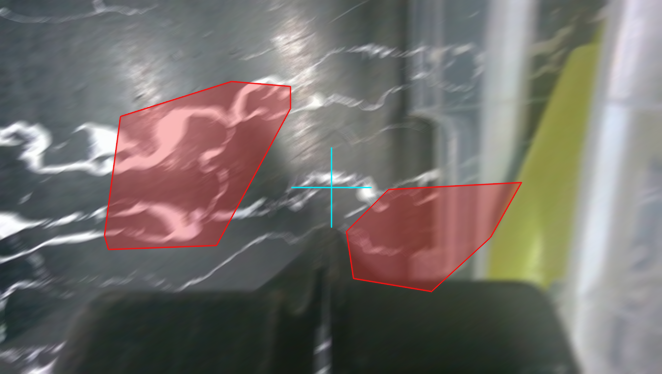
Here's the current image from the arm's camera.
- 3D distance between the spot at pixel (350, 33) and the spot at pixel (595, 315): 168 millimeters
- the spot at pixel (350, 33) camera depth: 164 millimeters
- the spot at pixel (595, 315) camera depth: 144 millimeters
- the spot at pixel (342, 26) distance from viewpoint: 162 millimeters
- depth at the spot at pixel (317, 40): 161 millimeters
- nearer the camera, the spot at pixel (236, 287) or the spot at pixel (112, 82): the spot at pixel (112, 82)
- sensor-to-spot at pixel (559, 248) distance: 162 millimeters
